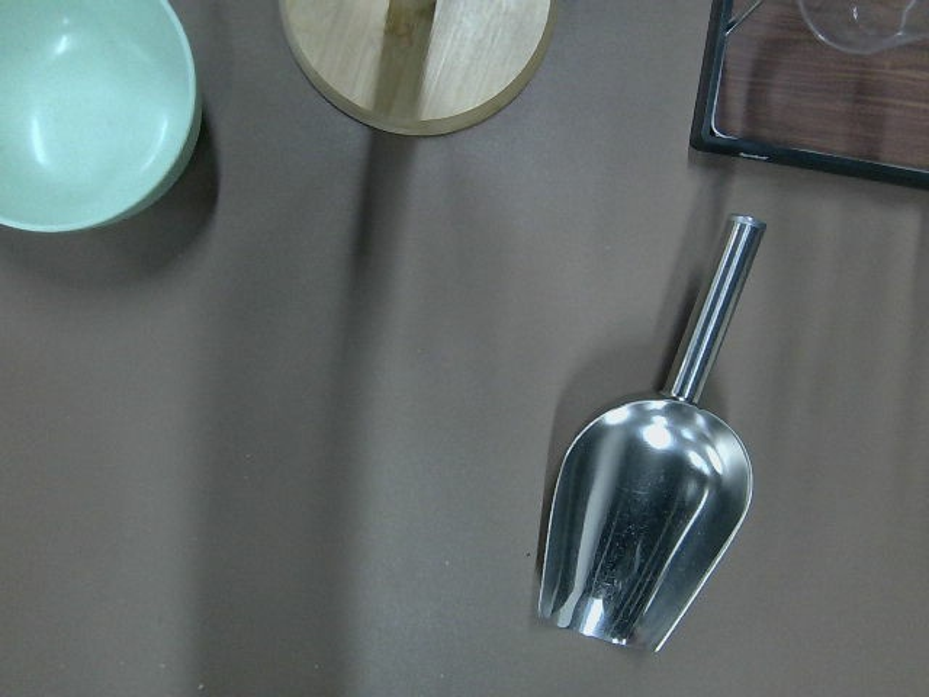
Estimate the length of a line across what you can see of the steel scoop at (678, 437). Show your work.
Actual span ≈ 7.8 cm
Opposite edges: (624, 403), (751, 485)
Span in pixels = √((751 − 624)² + (485 − 403)²) = 151 px
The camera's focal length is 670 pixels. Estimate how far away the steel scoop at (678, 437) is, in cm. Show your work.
Distance = focal length × actual span ÷ span in pixels = 670 × 7.8 ÷ 151 = 34.6 cm
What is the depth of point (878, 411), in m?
0.384
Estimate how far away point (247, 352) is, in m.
0.371
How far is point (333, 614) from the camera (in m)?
0.377
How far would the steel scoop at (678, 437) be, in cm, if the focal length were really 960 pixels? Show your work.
Distance = focal length × actual span ÷ span in pixels = 960 × 7.8 ÷ 151 = 49.6 cm
